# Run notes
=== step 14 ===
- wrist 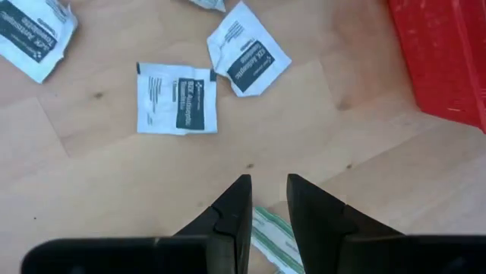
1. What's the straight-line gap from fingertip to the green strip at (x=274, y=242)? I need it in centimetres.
10.3cm
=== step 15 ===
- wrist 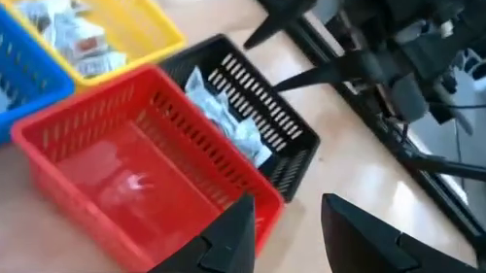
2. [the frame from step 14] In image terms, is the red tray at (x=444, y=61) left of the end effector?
no
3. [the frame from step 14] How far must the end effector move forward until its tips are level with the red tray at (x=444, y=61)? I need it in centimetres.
7.8cm
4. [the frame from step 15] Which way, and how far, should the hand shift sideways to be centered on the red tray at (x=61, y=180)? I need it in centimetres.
10.8cm to the left
